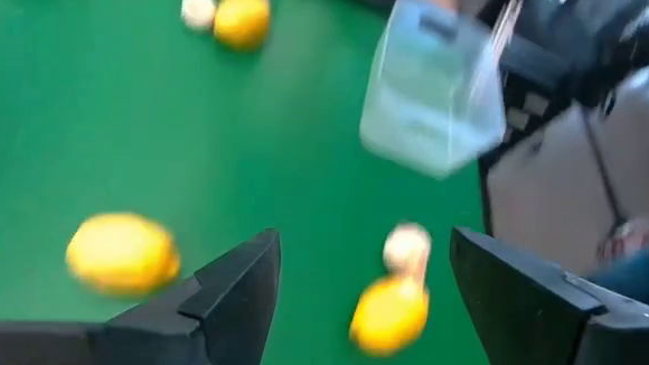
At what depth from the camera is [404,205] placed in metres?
0.392

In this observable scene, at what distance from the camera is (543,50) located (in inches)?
26.05

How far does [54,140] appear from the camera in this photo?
0.297 metres

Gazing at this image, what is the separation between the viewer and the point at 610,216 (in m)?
1.527

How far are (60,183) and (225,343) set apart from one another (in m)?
0.286

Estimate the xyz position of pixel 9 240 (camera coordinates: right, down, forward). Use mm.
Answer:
(-220, 40, 254)

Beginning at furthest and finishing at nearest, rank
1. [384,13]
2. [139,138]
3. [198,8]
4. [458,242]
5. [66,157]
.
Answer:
[384,13] → [198,8] → [139,138] → [66,157] → [458,242]

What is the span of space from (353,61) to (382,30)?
0.100m

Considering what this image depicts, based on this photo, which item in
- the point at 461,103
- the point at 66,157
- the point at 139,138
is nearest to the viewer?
the point at 66,157

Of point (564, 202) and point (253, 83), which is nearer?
point (253, 83)

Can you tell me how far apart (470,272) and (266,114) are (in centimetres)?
32.5

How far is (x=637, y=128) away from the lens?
4.976 feet

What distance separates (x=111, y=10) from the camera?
1.256ft

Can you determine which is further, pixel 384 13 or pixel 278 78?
pixel 384 13

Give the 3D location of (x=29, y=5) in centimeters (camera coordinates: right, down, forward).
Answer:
(-28.3, -17.0, 35.1)

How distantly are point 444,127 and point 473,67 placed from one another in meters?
0.205

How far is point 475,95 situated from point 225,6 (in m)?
0.325

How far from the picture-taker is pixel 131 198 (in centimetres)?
29.6

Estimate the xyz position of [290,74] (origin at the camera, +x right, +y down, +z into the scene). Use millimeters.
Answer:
(-40, -127, 430)

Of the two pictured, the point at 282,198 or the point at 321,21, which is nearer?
the point at 282,198

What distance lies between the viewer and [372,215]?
1.215 feet

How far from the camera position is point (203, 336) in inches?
2.34

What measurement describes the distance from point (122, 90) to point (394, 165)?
28.7 centimetres
